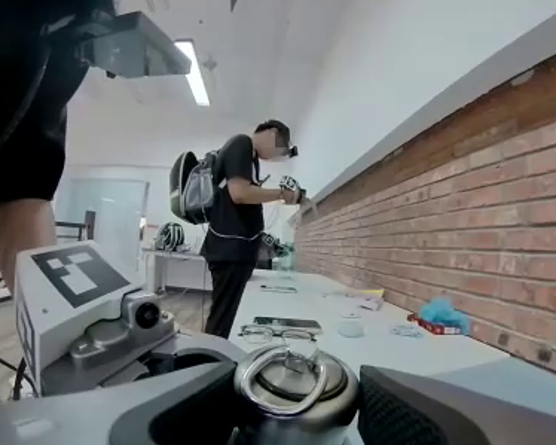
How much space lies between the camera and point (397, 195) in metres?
0.866

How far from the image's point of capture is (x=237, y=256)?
1026 millimetres

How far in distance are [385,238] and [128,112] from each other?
13.324 feet

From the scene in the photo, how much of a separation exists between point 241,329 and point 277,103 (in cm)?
360.9

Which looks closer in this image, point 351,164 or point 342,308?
point 342,308

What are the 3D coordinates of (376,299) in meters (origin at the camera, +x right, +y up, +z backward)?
(0.339, -0.257, -0.700)

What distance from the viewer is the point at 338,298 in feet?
2.407

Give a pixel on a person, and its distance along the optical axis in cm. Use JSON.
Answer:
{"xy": [231, 223], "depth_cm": 104.5}

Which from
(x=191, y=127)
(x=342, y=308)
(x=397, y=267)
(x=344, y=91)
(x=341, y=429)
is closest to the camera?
(x=341, y=429)

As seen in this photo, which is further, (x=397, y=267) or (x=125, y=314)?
(x=397, y=267)

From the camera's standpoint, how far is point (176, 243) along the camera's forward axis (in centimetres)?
253.3

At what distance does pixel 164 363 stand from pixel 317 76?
119.52 inches

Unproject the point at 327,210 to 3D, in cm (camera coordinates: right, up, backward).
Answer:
(40.8, 10.5, -186.9)

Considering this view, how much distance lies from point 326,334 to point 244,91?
357.7cm

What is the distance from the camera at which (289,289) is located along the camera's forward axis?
0.834m

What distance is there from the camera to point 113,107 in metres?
3.104

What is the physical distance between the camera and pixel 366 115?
0.982 meters

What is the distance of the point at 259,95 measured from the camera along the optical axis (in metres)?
3.303
